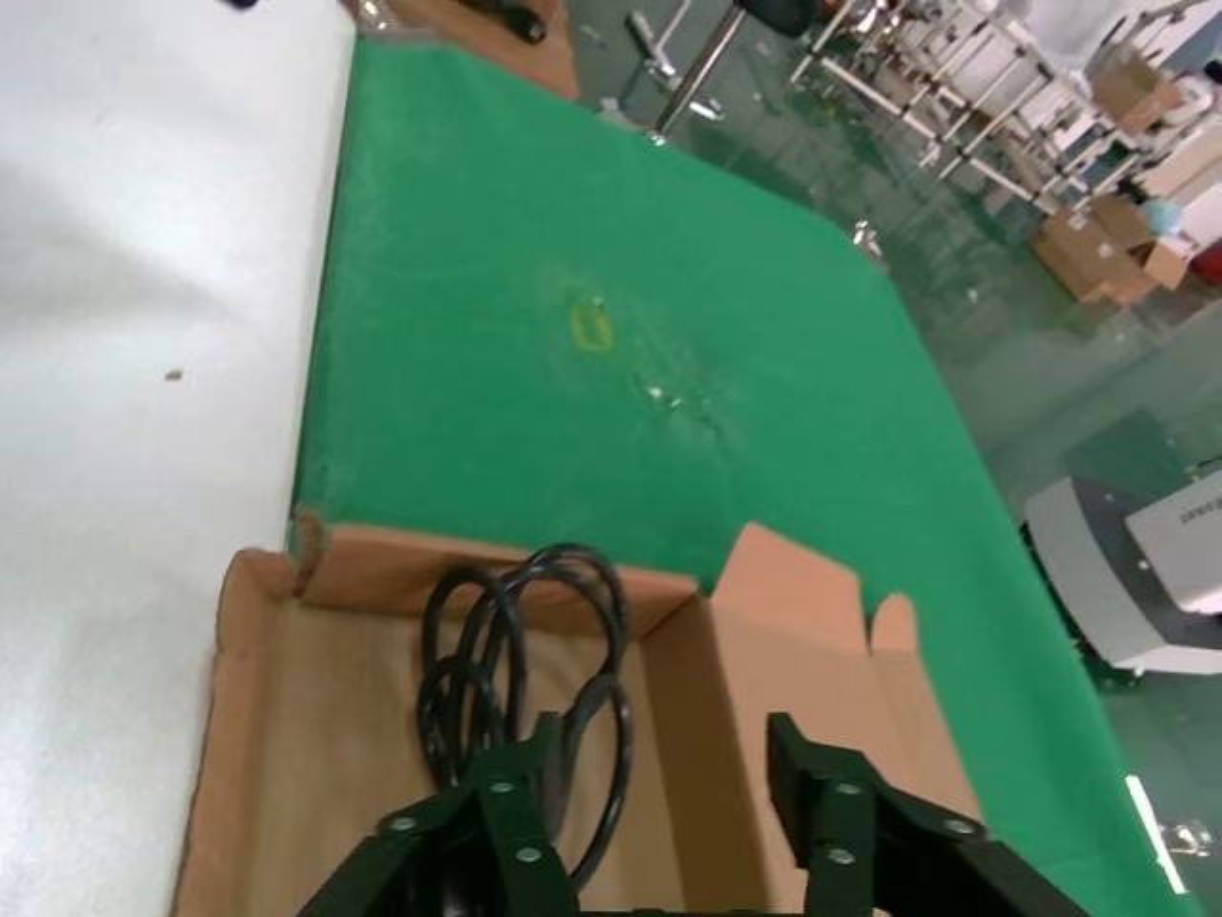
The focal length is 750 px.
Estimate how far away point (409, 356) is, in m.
0.419
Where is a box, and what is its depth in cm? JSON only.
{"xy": [1135, 94], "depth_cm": 388.4}
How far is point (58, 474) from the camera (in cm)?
29.7
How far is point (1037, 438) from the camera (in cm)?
296.5
